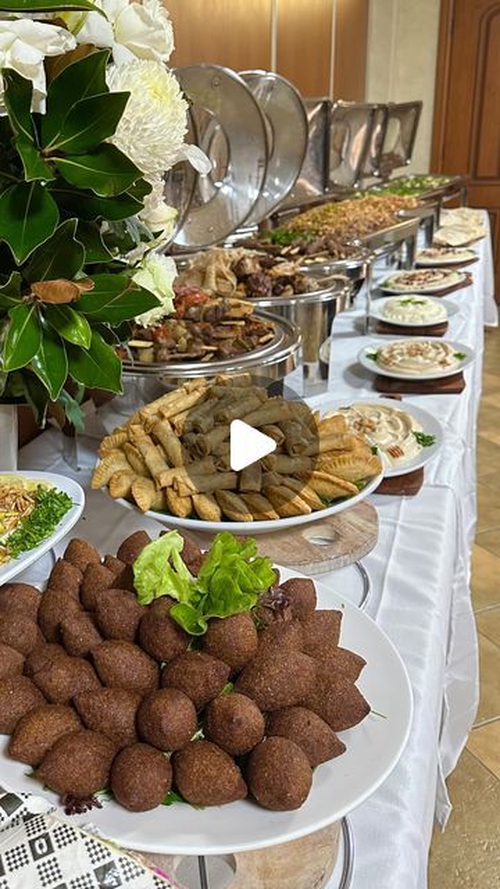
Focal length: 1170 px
Check the length of the white chrysanthemum at (x=150, y=115).
[1] 0.054 meters
[2] 0.110 meters
Answer: 2
Measure longest side of the white round plate at (x=260, y=525).
[1] 0.310 meters
[2] 0.684 meters
[3] 0.209 meters
[4] 0.461 meters
Answer: 1
From this photo, how wide is the lettuce leaf garnish at (x=211, y=584)?
[1] 0.039 meters
[2] 0.136 meters
[3] 0.059 meters
[4] 0.090 meters
Answer: 4
What distance separates the white round plate at (x=260, y=525) from the camera?
[1] 2.550 meters
[2] 1.387 meters
[3] 0.754 meters
Answer: 2
Along whichever side is longest, how long is the lettuce leaf garnish at (x=211, y=584)?
[1] 0.128 meters
[2] 0.276 meters
Answer: 1
